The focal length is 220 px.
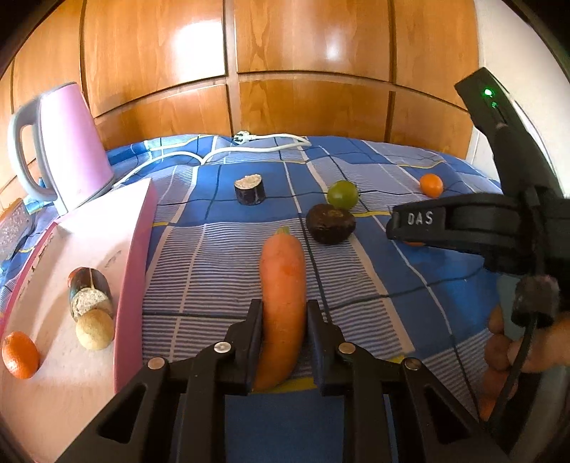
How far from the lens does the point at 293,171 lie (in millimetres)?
304

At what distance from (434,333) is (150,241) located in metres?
0.25

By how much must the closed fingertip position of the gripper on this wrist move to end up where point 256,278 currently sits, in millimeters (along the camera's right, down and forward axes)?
(-19, -13, 24)

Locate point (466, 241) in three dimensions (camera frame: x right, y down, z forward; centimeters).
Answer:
(7.2, -0.2, 6.4)

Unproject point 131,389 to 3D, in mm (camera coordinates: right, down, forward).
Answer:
(-51, 48, 49)

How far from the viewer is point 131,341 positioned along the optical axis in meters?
0.09

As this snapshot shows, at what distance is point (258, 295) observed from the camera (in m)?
0.14

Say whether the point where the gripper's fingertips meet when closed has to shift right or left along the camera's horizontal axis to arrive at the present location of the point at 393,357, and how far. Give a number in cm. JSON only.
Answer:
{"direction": "right", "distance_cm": 6.2}

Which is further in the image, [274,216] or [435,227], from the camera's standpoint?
[274,216]

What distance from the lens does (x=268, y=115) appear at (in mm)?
426

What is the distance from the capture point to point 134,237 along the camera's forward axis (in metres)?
0.14

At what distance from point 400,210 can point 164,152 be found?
1.607 feet

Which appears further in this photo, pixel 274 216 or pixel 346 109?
pixel 346 109

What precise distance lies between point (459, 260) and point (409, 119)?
499mm

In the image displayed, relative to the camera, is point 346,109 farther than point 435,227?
Yes

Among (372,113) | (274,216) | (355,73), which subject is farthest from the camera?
(372,113)

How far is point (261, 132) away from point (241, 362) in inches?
19.23

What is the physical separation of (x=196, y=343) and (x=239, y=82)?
487 millimetres

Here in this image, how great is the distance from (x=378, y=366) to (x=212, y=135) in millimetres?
489

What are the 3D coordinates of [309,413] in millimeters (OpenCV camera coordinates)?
(13, 80, 83)

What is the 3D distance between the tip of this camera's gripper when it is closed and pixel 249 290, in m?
0.03

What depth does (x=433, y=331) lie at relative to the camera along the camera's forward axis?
0.355 ft

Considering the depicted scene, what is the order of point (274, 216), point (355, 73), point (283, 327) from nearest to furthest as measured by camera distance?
point (283, 327) < point (274, 216) < point (355, 73)

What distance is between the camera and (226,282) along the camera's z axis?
150 mm

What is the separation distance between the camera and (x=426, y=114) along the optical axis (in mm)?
435

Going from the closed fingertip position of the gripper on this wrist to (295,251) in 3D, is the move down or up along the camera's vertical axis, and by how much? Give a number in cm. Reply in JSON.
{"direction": "up", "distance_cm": 3.3}

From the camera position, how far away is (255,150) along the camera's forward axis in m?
0.35
